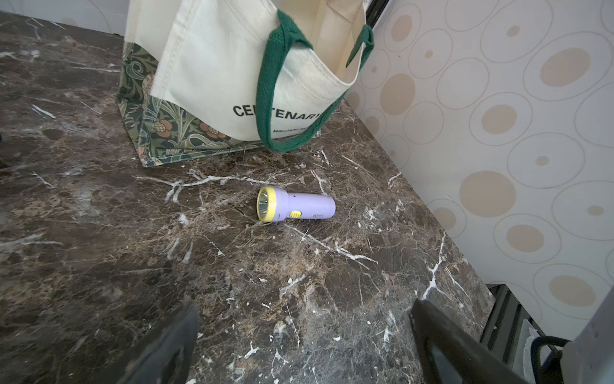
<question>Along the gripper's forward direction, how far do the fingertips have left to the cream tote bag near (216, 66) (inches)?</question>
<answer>Around 7 inches to go.</answer>
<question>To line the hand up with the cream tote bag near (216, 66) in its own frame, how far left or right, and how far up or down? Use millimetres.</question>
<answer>Move 83 millimetres left and 95 millimetres up.</answer>
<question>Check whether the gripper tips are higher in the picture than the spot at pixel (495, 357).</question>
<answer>Yes.</answer>
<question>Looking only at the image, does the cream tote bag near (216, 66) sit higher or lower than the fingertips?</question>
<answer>In the image, the cream tote bag near (216, 66) appears higher than the fingertips.</answer>
